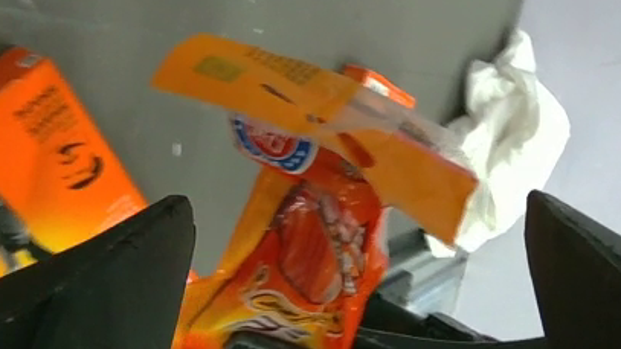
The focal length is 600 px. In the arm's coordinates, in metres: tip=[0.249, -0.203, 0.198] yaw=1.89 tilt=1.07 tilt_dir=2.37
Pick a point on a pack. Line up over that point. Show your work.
Pack: at (307, 252)
Going straight down, the gripper lands at: (330, 198)
Gap right in the image ~ -0.001 m
Gap up in the image ~ -0.021 m
Image right, in the arm's axes = (cos(yaw), sin(yaw)) = (cos(1.89), sin(1.89)) = (-0.314, 0.949)
Image up, in the arm's axes = (-sin(yaw), cos(yaw)) = (-0.949, -0.314)
Move = gap right * image right + gap up * image up = -0.001 * (-0.314, 0.949) + (-0.021) * (-0.949, -0.314) = (0.020, 0.006) m
New position = tip + move = (0.249, -0.203) + (0.020, 0.006) = (0.269, -0.197) m
Distance to move = sqrt(0.020**2 + 0.006**2) = 0.021 m
Lined up to begin with (within 0.02 m)? 0.021 >= 0.02, so no
